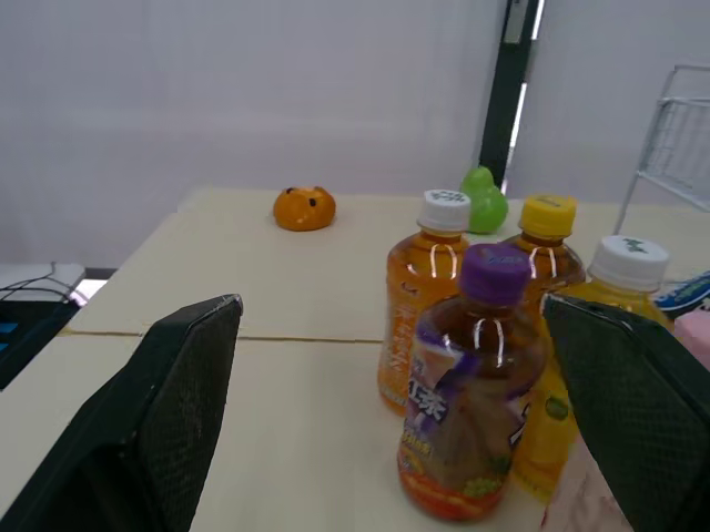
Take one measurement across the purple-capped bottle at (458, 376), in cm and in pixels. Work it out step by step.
Actual span ≈ 5.4 cm
Edge pixels: (411, 361), (528, 399)
Span in the image = √((528 − 411)² + (399 − 361)²) = 123 px
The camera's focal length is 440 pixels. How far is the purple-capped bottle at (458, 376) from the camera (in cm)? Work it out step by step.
Depth = focal length × actual span / span in the image = 440 × 5.4 / 123 = 19.3 cm
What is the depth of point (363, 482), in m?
0.258
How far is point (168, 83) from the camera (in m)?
0.746
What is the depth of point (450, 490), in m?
0.220
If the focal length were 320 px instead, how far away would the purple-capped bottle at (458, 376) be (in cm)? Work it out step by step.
Depth = focal length × actual span / span in the image = 320 × 5.4 / 123 = 14.0 cm
